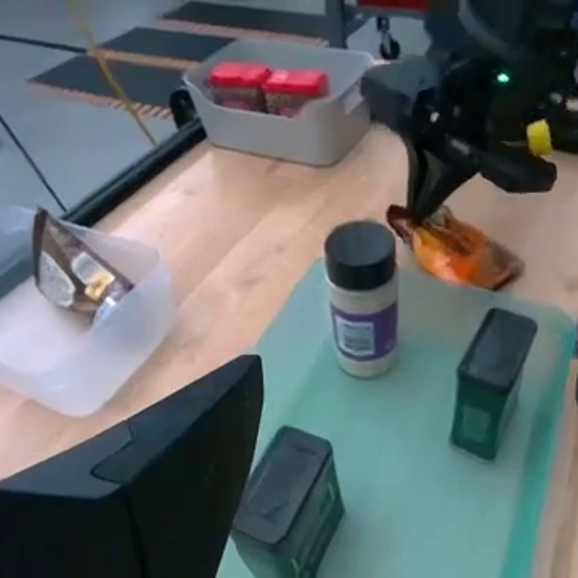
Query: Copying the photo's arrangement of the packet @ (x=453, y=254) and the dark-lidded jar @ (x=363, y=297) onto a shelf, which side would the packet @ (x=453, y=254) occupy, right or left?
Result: right
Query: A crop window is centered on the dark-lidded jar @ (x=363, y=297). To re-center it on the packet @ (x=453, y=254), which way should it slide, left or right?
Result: right
